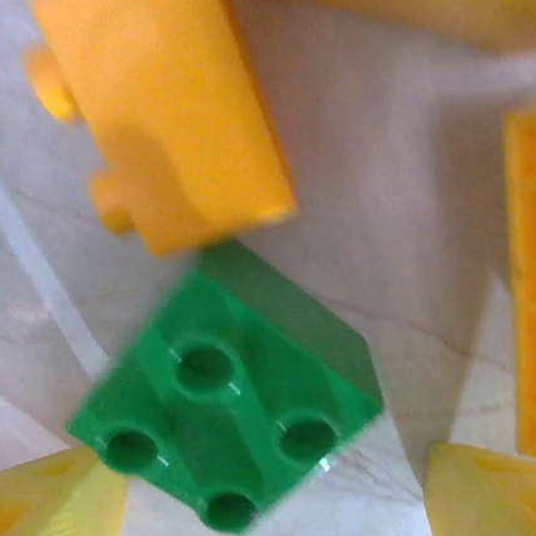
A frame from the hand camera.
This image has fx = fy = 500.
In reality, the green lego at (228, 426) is 2.9 cm wide.
